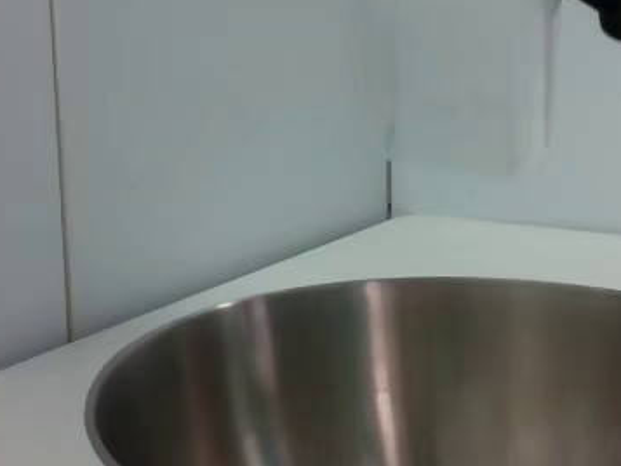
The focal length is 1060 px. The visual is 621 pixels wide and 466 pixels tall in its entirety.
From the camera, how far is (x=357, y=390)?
356 mm

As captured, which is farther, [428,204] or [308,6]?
[428,204]

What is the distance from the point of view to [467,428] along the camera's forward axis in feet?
1.174

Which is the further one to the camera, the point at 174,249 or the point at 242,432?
the point at 174,249

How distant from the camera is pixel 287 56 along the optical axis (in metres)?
0.807

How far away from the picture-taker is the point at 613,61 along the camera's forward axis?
0.861 metres

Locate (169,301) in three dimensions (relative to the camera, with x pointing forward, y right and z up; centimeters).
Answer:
(72.9, -9.7, -4.8)

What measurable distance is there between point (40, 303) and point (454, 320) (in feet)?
1.108

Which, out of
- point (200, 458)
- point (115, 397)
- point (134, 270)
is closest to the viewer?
point (115, 397)

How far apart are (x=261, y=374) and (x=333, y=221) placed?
0.565 m

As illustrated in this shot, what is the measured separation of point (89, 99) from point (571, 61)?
0.425m

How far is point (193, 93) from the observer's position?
28.25 inches

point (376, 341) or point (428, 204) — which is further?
point (428, 204)

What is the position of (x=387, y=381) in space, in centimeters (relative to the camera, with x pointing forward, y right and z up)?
(35.9, 2.5, -4.9)

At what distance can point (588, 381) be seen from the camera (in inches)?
13.76

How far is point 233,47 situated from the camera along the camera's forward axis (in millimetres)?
748

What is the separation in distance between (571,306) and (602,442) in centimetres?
4.3

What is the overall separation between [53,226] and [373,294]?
318mm

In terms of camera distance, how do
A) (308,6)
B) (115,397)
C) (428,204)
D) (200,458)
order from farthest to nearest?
(428,204) → (308,6) → (200,458) → (115,397)

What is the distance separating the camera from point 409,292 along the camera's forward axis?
36.0 centimetres

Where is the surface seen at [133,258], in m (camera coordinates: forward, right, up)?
(0.690, -0.116, -0.017)

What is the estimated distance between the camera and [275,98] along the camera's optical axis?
0.801 meters

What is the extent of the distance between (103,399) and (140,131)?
439mm
